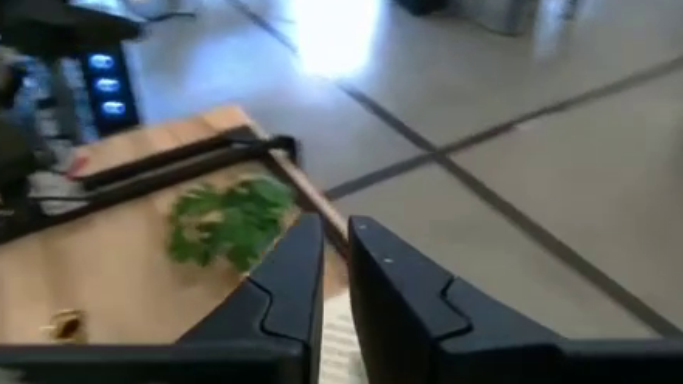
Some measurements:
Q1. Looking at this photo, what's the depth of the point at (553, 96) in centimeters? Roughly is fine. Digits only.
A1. 270

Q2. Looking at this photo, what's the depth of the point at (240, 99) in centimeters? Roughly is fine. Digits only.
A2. 259

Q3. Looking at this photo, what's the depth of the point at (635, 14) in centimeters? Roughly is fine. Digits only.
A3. 353

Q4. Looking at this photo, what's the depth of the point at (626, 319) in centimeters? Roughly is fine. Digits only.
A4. 168

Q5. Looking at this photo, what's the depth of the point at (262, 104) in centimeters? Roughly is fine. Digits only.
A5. 256

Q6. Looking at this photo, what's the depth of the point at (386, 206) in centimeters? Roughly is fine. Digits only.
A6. 202

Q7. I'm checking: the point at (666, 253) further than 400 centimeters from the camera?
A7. no

